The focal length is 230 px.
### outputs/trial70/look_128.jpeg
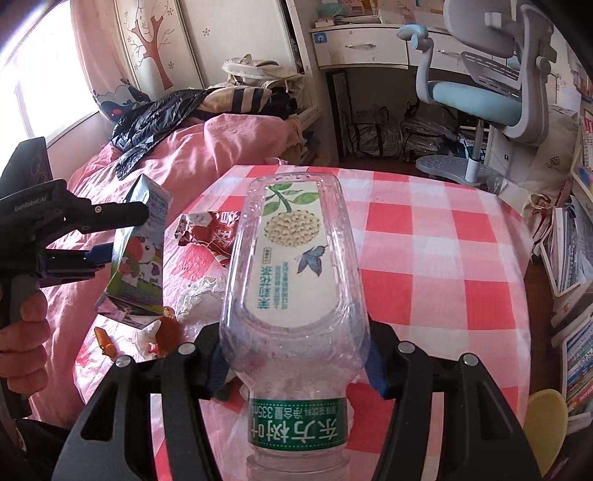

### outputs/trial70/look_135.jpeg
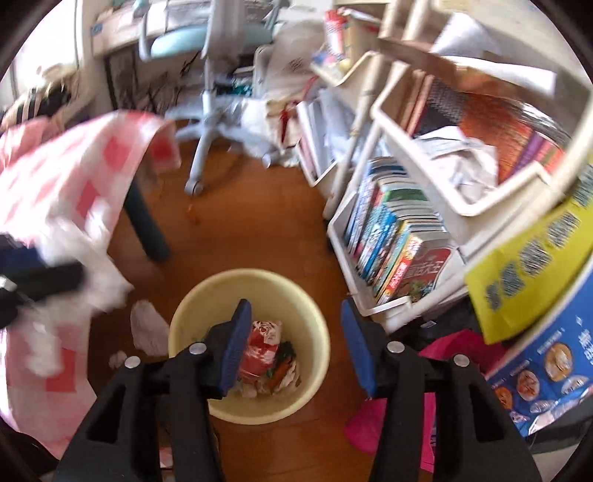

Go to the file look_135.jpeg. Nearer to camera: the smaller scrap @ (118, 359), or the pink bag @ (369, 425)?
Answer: the pink bag
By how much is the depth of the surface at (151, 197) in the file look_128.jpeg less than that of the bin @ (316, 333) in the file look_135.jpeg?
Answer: 15.1 centimeters
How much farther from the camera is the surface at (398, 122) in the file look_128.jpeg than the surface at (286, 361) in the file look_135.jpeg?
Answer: 69.8 centimeters
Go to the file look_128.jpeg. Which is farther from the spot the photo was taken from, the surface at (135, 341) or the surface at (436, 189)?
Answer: the surface at (436, 189)
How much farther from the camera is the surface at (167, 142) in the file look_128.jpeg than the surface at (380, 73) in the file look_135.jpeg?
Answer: 17.6 centimeters
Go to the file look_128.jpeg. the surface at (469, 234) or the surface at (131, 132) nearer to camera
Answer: the surface at (469, 234)
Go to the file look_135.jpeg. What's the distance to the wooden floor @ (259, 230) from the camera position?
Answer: 68.0 centimeters
